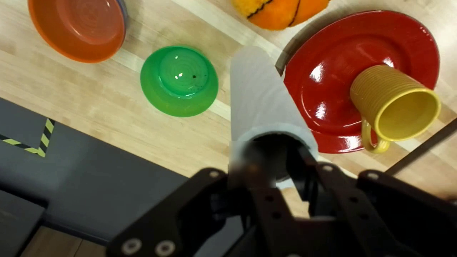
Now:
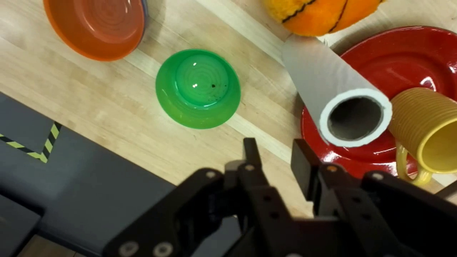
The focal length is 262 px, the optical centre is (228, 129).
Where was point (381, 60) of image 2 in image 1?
[343, 43]
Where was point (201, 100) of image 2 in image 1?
[184, 90]
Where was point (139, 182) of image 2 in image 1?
[137, 169]
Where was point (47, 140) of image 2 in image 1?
[43, 135]
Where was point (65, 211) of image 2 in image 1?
[68, 201]
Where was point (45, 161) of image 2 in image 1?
[43, 155]
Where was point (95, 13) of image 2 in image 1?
[78, 17]
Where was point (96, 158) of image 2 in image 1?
[93, 148]
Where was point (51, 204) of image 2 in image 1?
[54, 196]
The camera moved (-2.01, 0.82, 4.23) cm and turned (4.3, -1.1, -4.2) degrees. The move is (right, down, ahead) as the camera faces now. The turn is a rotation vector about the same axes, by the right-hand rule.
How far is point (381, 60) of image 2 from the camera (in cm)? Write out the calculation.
In image 1: (343, 43)
Lens distortion: small
Corrected for the turn = (343, 43) rotated by (-4.3, 1.1, 4.2) degrees = (352, 72)
Disparity in x = 352 - 381 = -29 px
Pixels from centre = 352 - 228 = 124 px
Depth = (focal length * move right - pixels from centre * move ahead) / disparity = (262 * (-2.01) - 124 * 4.23) / (-29) = (-526.62 - 524.52) / (-29) = -1051.14 / (-29) = 36.2 cm
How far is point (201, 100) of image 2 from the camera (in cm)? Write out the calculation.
In image 1: (184, 90)
Lens distortion: small
Corrected for the turn = (184, 90) rotated by (-4.3, 1.1, 4.2) degrees = (192, 107)
Disparity in x = 192 - 201 = -9 px, too small to triangulate
Depth by eye: about 41.3 cm
